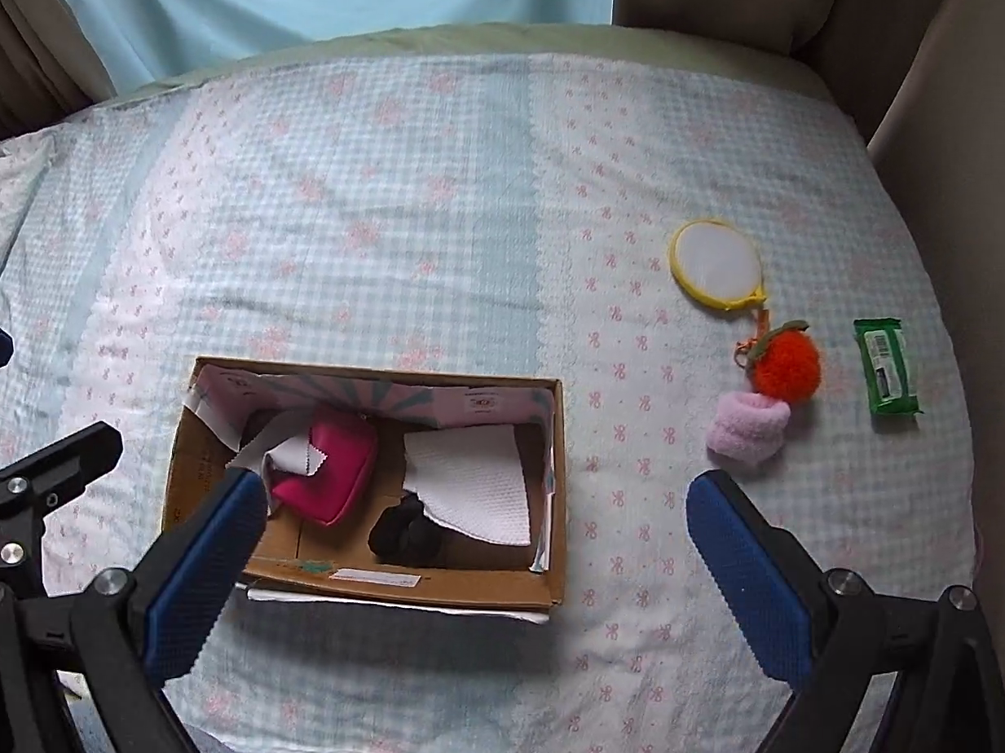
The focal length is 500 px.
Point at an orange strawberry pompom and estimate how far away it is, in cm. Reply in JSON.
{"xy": [786, 358], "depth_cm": 38.8}
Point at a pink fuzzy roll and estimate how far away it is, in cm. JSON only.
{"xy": [749, 424], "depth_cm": 37.7}
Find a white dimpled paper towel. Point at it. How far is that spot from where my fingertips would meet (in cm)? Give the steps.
Where the fingertips would meet: at (477, 470), depth ≈ 12.9 cm
White dimpled paper towel: at (464, 472), depth ≈ 41.7 cm
Ahead = object depth − fingertip depth = 41.7 − 12.9 = 28.8 cm
Right of the fingertips ≈ -0.9 cm
Down from the fingertips ≈ 8.3 cm
Straight-line distance = √(ahead² + right² + down²) = √(28.8² + (-0.9)² + 8.3²) = 30.0 cm
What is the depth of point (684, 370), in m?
0.455
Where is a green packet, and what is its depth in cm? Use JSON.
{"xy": [880, 339], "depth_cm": 40.8}
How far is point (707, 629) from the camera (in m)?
0.345
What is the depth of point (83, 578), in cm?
39.2
